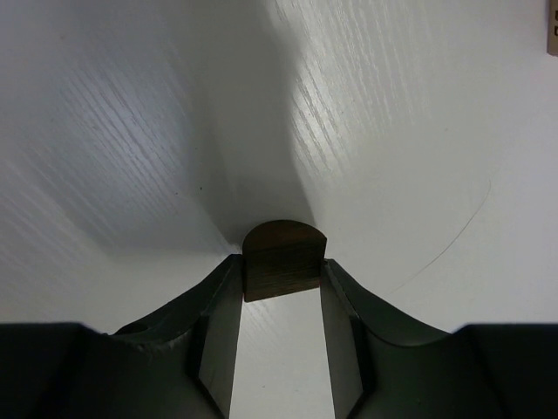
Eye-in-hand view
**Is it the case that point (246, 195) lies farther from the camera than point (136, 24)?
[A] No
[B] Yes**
[B]

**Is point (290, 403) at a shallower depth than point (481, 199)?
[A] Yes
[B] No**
[B]

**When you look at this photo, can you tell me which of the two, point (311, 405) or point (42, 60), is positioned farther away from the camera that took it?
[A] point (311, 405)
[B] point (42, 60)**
[A]

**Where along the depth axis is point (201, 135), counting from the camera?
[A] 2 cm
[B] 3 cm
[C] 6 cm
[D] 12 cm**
[D]

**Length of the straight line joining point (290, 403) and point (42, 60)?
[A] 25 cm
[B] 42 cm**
[A]

